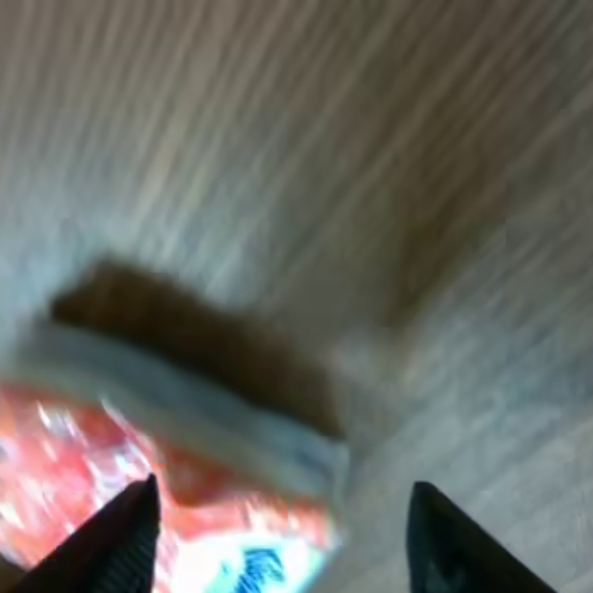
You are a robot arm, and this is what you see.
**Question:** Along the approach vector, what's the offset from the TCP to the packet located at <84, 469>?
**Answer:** about 20mm

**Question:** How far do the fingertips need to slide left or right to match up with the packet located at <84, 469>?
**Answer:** left by 42mm

